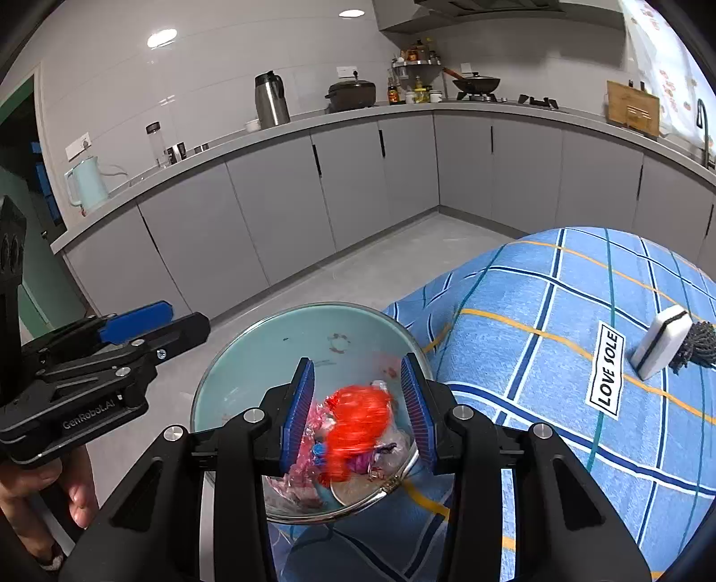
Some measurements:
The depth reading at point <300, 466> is 26.4 cm.
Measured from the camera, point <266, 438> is 6.7 cm away.
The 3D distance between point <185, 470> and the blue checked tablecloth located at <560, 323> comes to 26.3 cm.
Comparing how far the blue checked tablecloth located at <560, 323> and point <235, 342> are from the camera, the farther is point <235, 342>.
